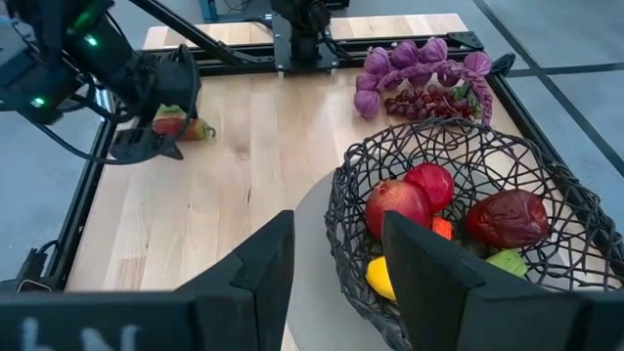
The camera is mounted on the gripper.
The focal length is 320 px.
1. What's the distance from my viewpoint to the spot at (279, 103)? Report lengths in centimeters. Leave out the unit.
60.0
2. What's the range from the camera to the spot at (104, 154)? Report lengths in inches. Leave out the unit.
20.4
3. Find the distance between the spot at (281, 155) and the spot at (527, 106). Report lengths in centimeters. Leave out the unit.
203.5
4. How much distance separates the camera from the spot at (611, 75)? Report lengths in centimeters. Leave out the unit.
212.5
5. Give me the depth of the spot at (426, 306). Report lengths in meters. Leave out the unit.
0.074
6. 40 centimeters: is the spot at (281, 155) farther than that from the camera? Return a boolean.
True
